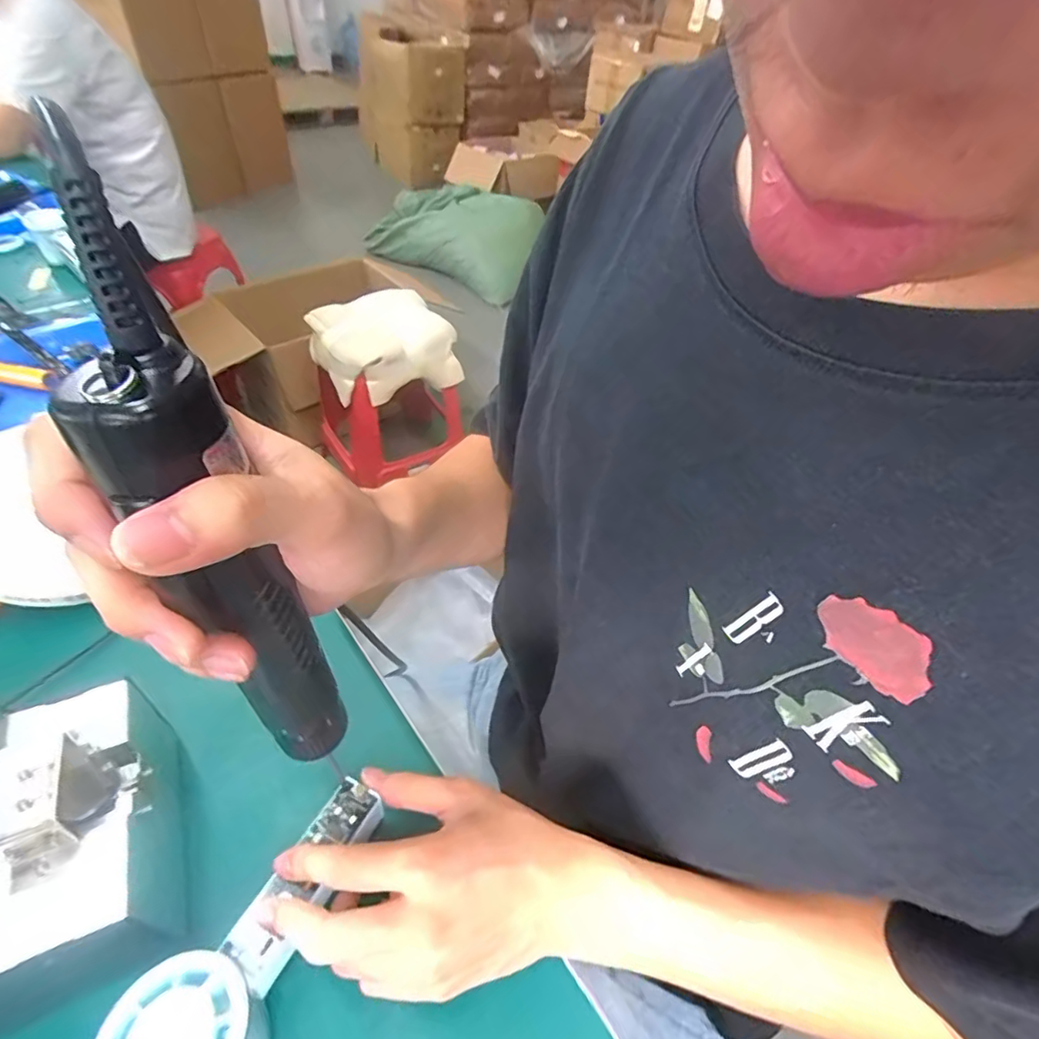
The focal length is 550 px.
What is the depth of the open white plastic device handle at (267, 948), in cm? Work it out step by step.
Opposite edges: (368, 788), (242, 975)
Actual size ≈ 12.0 cm
Size in the image = √((368 − 242)² + (975 − 788)²) = 225 px
Depth = focal length × actual size / size in the image = 550 × 12.0 / 225 = 29.3 cm
